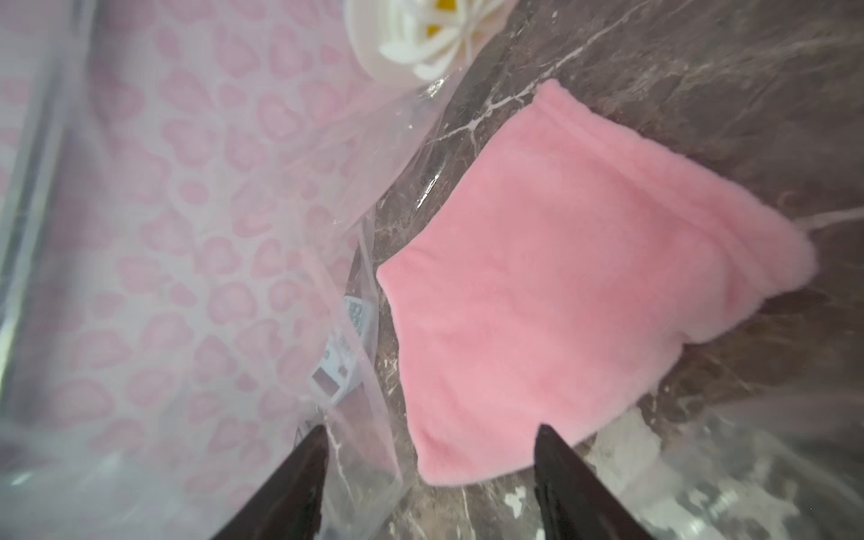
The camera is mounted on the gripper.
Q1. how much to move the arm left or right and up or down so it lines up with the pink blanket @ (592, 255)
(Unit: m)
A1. right 0.098, up 0.013

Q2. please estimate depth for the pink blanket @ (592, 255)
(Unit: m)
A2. 0.184

